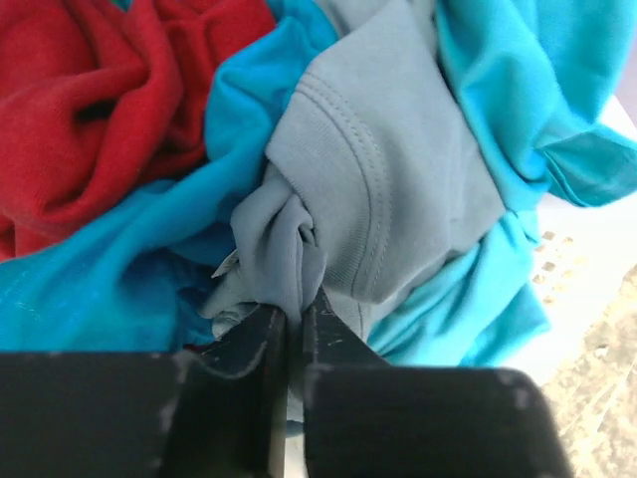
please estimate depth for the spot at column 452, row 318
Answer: 20.1cm
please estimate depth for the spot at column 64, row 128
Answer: 10.2cm
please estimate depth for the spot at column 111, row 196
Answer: 10.9cm
